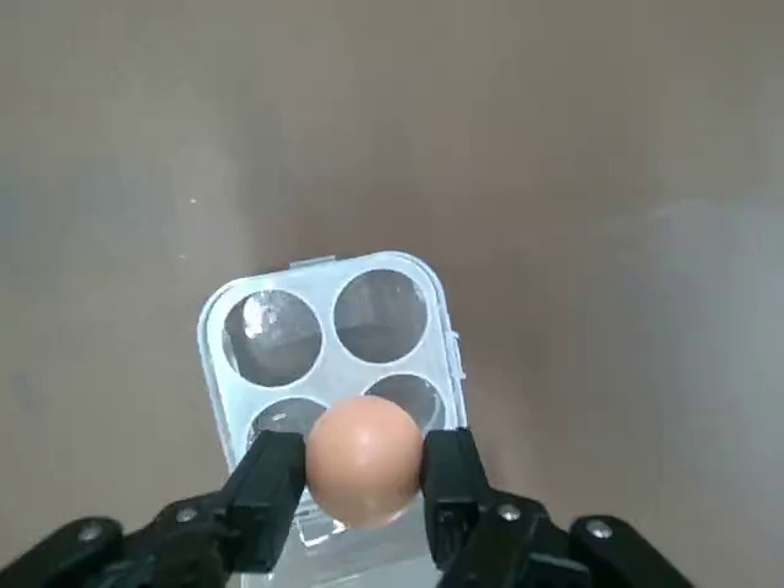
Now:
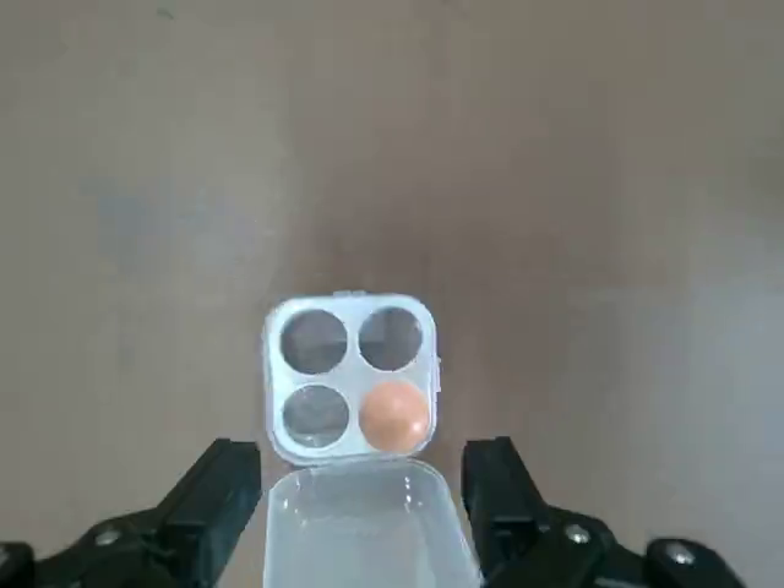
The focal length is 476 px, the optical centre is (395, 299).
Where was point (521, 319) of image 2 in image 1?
[556, 263]
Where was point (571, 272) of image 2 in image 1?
[613, 190]
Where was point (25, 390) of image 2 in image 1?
out of view
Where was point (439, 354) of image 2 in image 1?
[454, 328]
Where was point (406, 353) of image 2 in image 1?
[409, 334]
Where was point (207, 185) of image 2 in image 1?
[89, 145]
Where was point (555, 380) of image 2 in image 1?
[615, 337]
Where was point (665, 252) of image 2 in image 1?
[734, 144]
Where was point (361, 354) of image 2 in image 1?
[344, 346]
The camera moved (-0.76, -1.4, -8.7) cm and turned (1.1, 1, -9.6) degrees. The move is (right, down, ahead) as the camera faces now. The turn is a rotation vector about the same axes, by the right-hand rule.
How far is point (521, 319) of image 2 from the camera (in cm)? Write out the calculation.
Same point in image 1: (556, 263)
Lens distortion: small
Without the rotation = (556, 263) rotated by (-1.1, -1, 9.6) degrees = (550, 299)
Shift in x = 550 - 521 = 29 px
Pixels from centre = 550 - 395 = 155 px
Depth = (focal length × move right - pixels from centre × move ahead) / shift = (476 × (-0.76) - 155 × (-8.7)) / 29 = (-361.76 - (-1348.5)) / 29 = 986.74 / 29 = 34.0 cm
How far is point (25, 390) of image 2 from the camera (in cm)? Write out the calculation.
Same point in image 1: out of view, so can't triangulate
Depth ≈ 27.7 cm
